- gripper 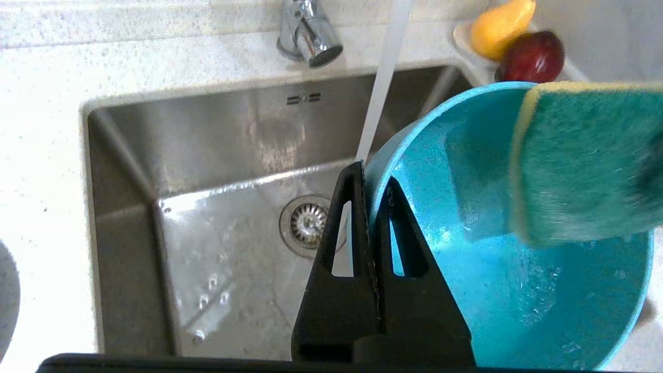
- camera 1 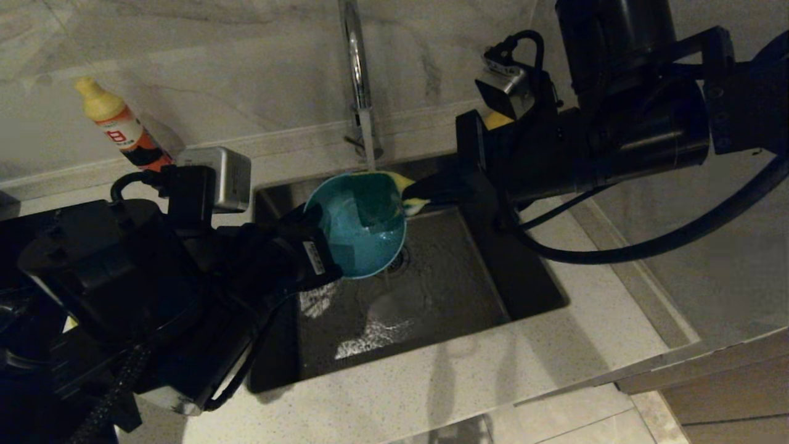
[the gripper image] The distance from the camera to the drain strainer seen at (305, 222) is 0.574 m.
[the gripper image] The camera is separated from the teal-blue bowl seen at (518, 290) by 0.169 m.
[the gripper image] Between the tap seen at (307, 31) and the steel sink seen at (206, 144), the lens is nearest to the tap.
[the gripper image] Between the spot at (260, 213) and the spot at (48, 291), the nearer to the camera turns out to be the spot at (48, 291).
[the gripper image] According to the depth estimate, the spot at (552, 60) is 0.414 m from the camera.
